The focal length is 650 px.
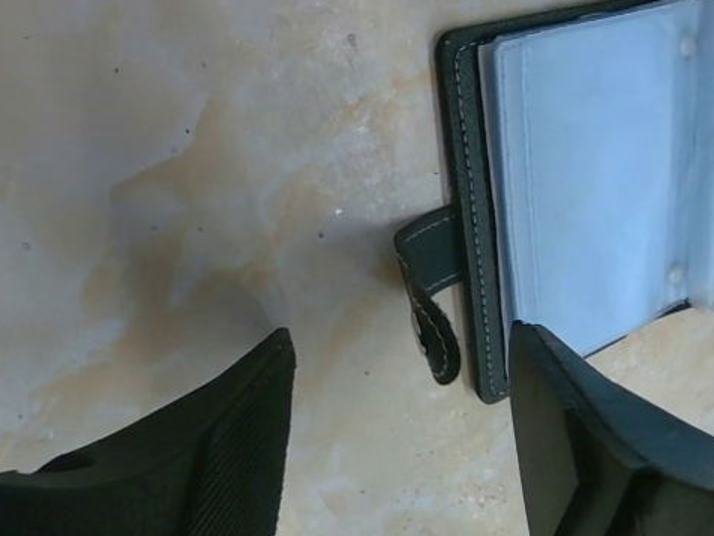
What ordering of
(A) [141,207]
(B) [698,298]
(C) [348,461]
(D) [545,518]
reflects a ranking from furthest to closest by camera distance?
(B) [698,298], (C) [348,461], (A) [141,207], (D) [545,518]

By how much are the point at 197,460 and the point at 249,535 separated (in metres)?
0.033

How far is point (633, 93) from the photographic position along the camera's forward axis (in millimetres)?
166

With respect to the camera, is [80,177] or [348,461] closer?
[80,177]

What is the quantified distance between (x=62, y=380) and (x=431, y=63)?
0.106m

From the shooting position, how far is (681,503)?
5.8 cm

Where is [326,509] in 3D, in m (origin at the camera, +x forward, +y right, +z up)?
(0.181, -0.008, -0.067)

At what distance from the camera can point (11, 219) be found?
12.5cm

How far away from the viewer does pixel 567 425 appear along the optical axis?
3.82 inches

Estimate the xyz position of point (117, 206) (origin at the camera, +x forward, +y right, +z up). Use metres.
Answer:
(0.132, -0.047, 0.012)

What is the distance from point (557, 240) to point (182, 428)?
0.381 feet

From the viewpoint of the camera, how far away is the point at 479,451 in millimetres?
199

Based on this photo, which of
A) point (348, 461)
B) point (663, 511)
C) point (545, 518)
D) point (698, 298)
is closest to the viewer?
point (663, 511)

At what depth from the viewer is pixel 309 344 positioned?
161mm

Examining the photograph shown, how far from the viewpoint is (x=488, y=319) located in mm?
173

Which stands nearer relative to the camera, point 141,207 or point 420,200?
point 141,207

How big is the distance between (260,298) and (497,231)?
61 mm

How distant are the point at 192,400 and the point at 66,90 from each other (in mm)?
62

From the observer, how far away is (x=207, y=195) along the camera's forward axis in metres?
0.139

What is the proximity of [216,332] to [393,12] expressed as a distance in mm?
81

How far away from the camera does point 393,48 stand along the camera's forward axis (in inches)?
5.67

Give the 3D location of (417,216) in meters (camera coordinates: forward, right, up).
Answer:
(0.161, 0.015, 0.013)

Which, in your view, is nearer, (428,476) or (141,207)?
(141,207)
